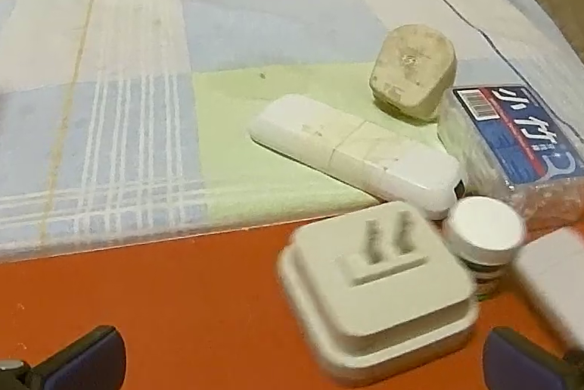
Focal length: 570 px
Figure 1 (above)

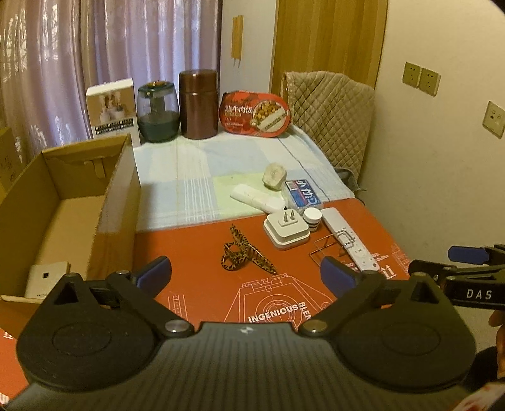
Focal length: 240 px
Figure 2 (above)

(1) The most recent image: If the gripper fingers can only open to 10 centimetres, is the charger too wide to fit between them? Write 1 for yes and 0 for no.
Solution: 0
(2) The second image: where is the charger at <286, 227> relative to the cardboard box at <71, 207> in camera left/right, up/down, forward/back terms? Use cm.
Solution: 42.6 centimetres right, 2.8 centimetres down, 2.7 centimetres back
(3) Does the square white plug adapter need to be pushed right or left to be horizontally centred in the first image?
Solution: left
